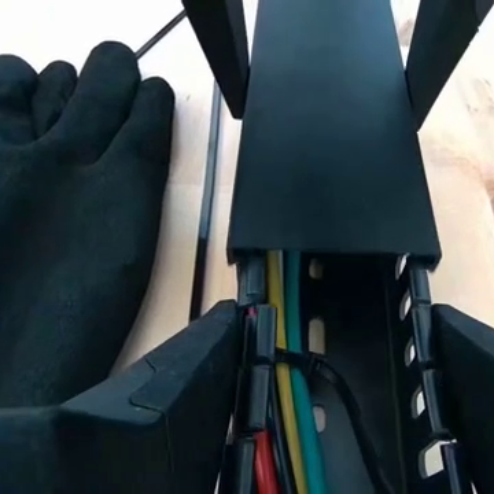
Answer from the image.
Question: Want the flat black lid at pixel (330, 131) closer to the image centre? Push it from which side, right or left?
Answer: right

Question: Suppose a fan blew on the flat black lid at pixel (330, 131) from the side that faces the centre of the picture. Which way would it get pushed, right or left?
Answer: right

